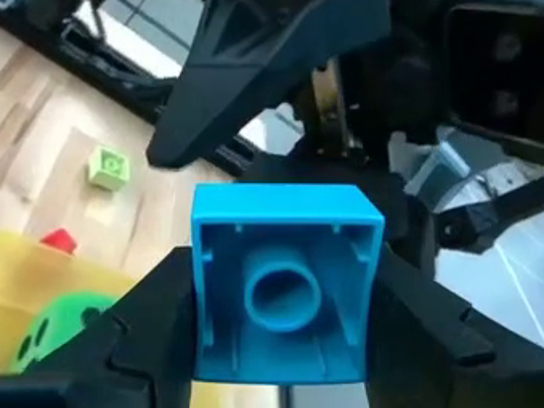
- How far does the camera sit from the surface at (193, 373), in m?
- 0.094 meters, roughly.
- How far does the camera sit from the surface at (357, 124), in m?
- 0.191 meters, roughly.
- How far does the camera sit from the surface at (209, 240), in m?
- 0.092 meters, roughly.
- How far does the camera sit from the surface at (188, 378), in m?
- 0.090 meters, roughly.
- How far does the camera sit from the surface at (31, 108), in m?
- 0.493 meters, roughly.
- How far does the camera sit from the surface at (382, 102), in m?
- 0.184 meters, roughly.
